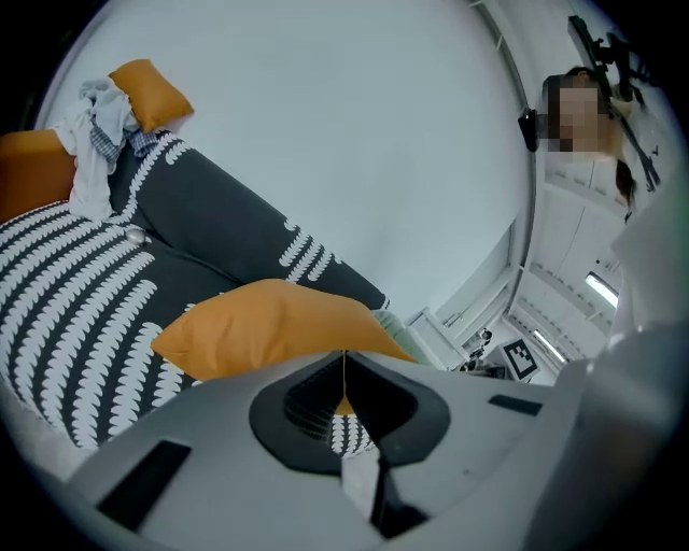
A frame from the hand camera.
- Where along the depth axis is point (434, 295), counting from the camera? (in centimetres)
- Approx. 128.9 centimetres.
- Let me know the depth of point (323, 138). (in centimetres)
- Approx. 49.7 centimetres.
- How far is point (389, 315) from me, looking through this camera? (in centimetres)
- Approx. 88.9 centimetres.
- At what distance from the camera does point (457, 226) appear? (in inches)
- Approx. 38.0 inches.
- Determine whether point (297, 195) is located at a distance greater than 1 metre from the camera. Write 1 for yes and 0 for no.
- 0
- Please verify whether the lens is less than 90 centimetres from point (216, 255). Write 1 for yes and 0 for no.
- 1
